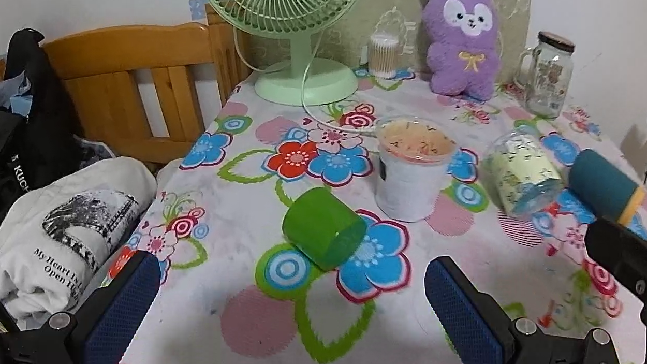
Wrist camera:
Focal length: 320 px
**Question:** Looking at this photo, what's the depth of the green cup near (320, 225)? [millimeters]
**Answer:** It's roughly 229 millimetres from the lens.

**Question:** Range to the purple plush near (458, 17)? [millimeters]
**Answer:** The camera is 427 millimetres from the purple plush near (458, 17).

**Question:** Kindly provide the distance between the purple plush near (458, 17) and the green cup near (320, 225). [millimeters]
**Answer:** It comes to 427 millimetres.

**Question:** Could a parallel gripper set to 30 millimetres close around the green cup near (320, 225)?
**Answer:** No

